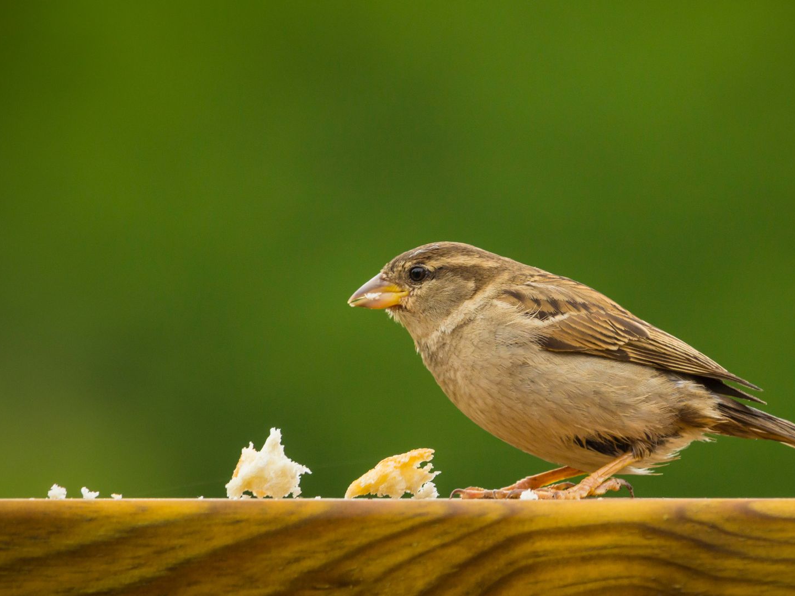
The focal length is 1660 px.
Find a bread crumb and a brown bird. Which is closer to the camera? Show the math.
Bread crumb: at (398, 477), depth ≈ 35.2 cm
Brown bird: at (569, 373), depth ≈ 39.4 cm
Depths: 35.2 < 39.4
Answer: bread crumb
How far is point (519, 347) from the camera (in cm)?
39.9
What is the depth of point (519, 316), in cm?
41.2
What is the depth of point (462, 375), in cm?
39.6
